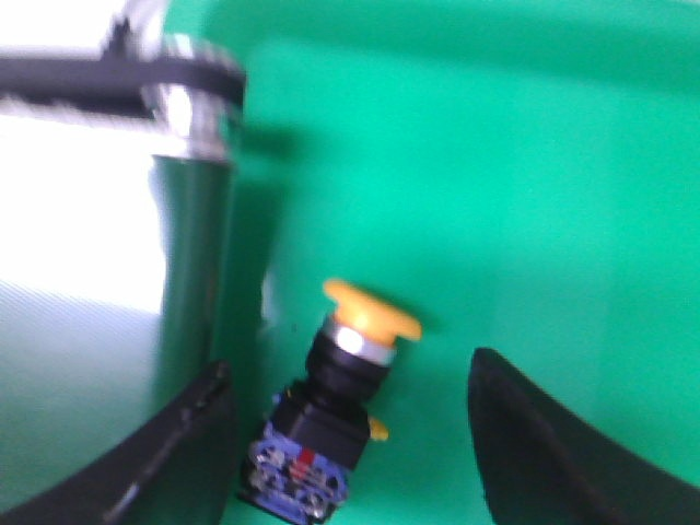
1. If the camera fired its flash, would the green belt seen at (492, 164) catch more of that light than the metal rail seen at (195, 118)?
(A) no
(B) yes
(A)
2. Using top-left origin pixel coordinates, which of the button seen at (334, 410) or the green belt seen at (492, 164) has the minimum vertical coordinate?
(A) the button
(B) the green belt
(B)
3. Which direction, left or right, would the metal rail seen at (195, 118) travel in this view if relocated to the gripper's other side?
(A) right
(B) left
(A)
4. If an outpainting tool extended the scene outward past the button seen at (334, 410), away from the metal rail seen at (195, 118), which border would grow, right or left?
(A) right
(B) left
(A)
5. If the green belt seen at (492, 164) tows the button seen at (334, 410) behind it, which way is the pair heading in the image, left or right?
(A) left
(B) right
(B)
